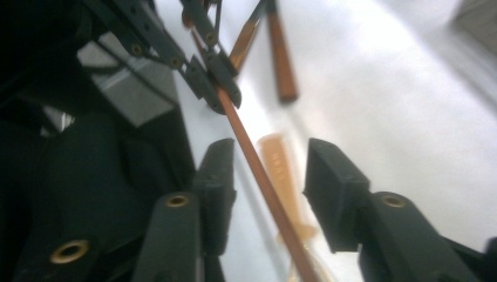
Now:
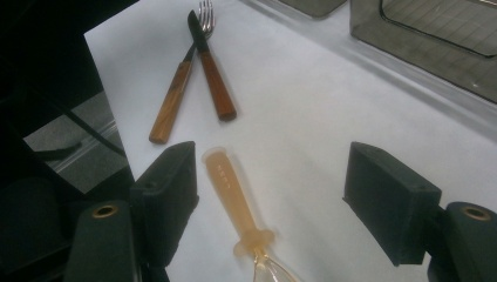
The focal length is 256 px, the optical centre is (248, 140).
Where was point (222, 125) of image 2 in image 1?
[281, 105]
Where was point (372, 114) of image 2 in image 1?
[449, 132]
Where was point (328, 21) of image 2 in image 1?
[427, 1]
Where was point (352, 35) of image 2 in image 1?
[454, 24]
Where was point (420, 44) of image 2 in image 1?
out of view
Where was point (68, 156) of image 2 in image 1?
[115, 75]
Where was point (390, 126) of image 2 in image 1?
[467, 151]
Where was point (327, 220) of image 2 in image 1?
hidden
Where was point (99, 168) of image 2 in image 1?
[142, 91]
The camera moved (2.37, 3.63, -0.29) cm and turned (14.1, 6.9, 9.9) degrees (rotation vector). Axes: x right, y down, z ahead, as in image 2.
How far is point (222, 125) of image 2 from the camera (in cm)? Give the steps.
In image 1: (281, 105)
Lens distortion: small
Without the rotation = (281, 105) rotated by (-14.1, -6.9, -9.9) degrees = (249, 166)
Shift in y = 166 − 125 = 41 px
Pixels from centre = 166 − 140 = 26 px
Depth = (focal length × move down − pixels from centre × move ahead) / shift = (256 × 3.63 − 26 × (-0.29)) / 41 = (929.28 − (-7.54)) / 41 = 936.82 / 41 = 22.8 cm
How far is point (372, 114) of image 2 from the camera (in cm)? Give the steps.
In image 1: (449, 132)
Lens distortion: small
Without the rotation = (449, 132) rotated by (-14.1, -6.9, -9.9) degrees = (406, 164)
Shift in y = 164 − 114 = 50 px
Pixels from centre = 164 − 140 = 24 px
Depth = (focal length × move down − pixels from centre × move ahead) / shift = (256 × 3.63 − 24 × (-0.29)) / 50 = (929.28 − (-6.96)) / 50 = 936.24 / 50 = 18.7 cm
